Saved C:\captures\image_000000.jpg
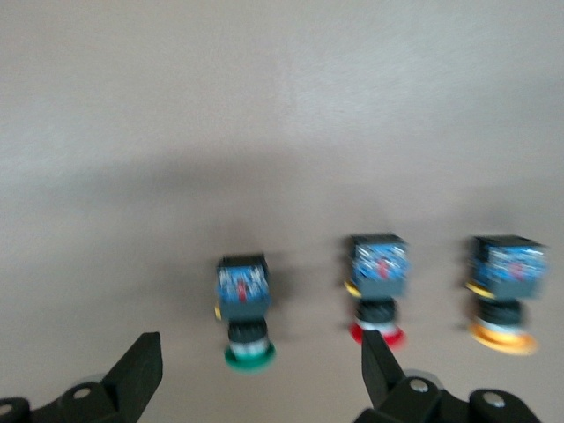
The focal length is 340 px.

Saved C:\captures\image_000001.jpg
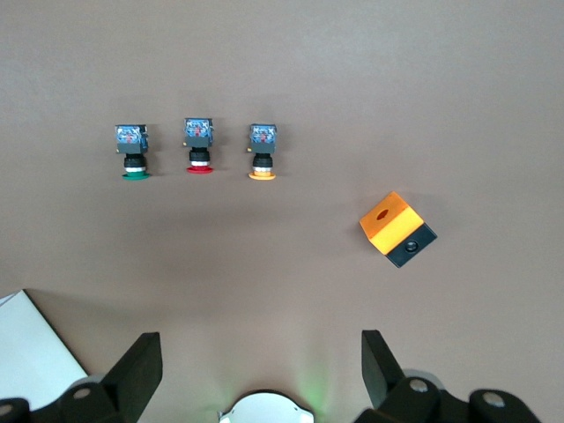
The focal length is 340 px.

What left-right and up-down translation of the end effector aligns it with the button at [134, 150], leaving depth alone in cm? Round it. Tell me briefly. Just 20 centimetres left and 11 centimetres up.
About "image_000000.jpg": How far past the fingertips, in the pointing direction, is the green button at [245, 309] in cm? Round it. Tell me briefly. 6 centimetres.
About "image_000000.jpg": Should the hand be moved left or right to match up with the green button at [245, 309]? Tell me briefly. Should be left.
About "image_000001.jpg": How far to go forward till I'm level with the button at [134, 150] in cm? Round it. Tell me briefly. Around 33 centimetres forward.
